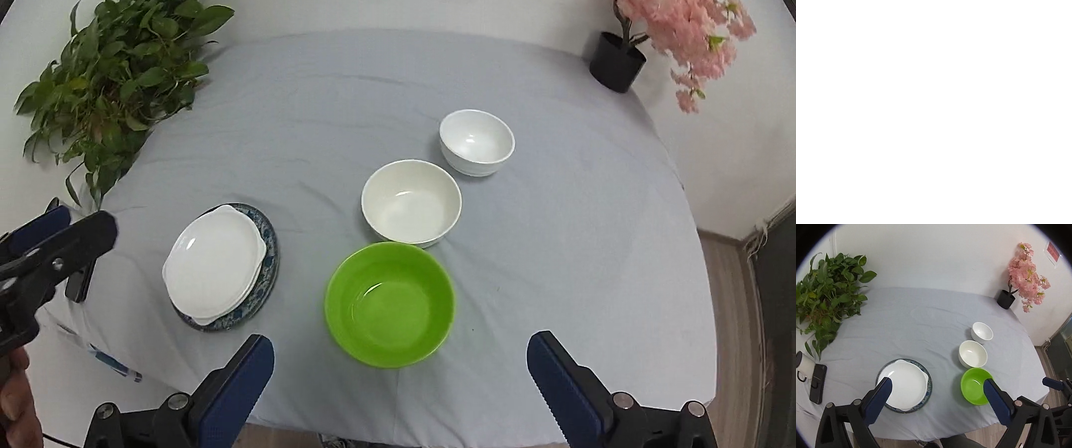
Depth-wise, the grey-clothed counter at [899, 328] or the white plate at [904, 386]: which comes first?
The white plate
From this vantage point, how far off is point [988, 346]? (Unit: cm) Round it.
46 centimeters
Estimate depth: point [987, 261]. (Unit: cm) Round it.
56 centimeters
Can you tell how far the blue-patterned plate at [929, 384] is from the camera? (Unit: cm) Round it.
32 centimeters
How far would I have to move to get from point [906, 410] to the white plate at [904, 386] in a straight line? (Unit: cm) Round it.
8 centimeters
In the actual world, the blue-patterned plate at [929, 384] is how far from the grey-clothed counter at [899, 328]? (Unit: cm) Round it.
26 centimeters
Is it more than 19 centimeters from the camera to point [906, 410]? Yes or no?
Yes
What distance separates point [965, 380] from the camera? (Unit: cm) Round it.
34 centimeters
